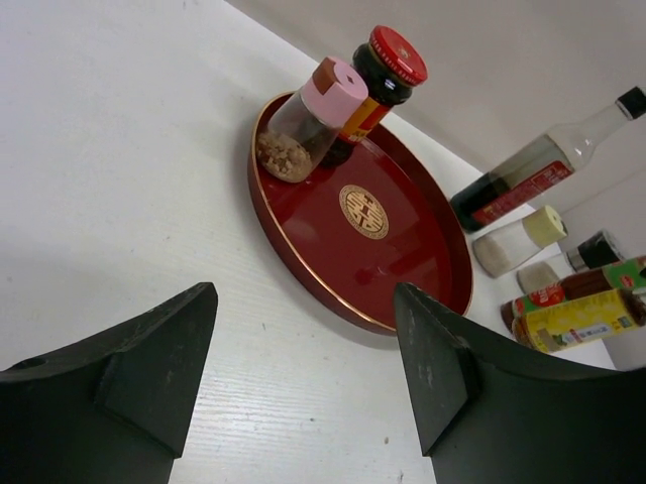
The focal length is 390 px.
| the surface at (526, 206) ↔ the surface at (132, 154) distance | 30.7 in |
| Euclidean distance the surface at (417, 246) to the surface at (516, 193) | 6.4 in |
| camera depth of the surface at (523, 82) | 24.5 in |
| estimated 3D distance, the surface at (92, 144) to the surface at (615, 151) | 33.7 in |
